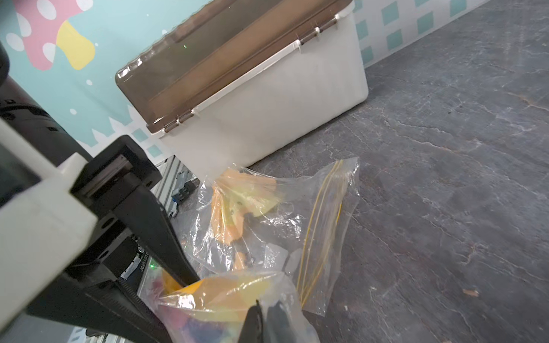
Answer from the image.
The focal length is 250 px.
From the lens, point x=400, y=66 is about 0.440 meters away.
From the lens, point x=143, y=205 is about 0.139 meters away.
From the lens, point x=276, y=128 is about 0.405 meters away.
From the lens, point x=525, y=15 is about 0.375 meters away.
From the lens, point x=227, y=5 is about 0.323 meters away.
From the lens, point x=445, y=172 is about 0.266 meters away.
